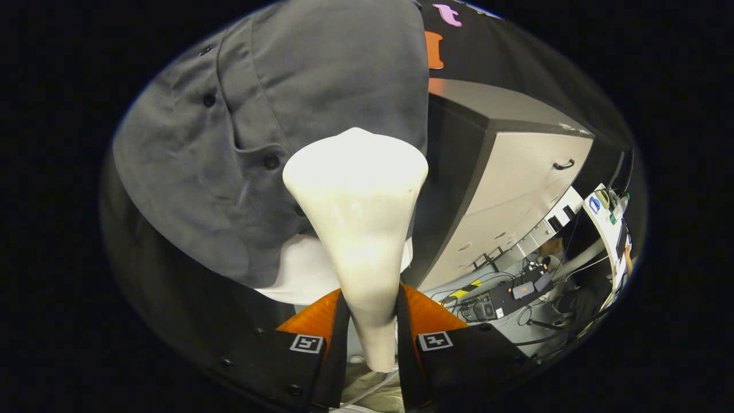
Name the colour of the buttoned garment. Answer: Dark grey
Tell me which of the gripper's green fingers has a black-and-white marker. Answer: The fingers are orange and black, not green; both have markers.
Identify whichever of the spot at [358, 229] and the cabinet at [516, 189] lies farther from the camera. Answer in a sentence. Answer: The cabinet, it's more distant.
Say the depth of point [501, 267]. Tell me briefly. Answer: 40.9 inches or so.
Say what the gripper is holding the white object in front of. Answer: A grey buttoned garment
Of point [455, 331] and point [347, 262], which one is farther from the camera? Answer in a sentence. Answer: Point [347, 262] is the farther one.
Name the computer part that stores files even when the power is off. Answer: The hard drive or SSD
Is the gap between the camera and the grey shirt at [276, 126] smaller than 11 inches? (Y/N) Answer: Y
